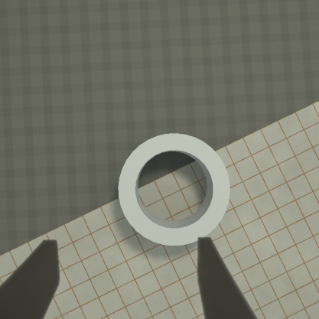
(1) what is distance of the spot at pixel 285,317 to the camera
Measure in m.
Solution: 0.415 m
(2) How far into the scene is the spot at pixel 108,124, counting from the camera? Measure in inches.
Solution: 16.4 in
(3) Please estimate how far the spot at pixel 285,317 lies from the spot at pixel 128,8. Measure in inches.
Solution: 15.1 in
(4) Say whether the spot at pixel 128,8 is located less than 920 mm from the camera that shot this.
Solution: Yes
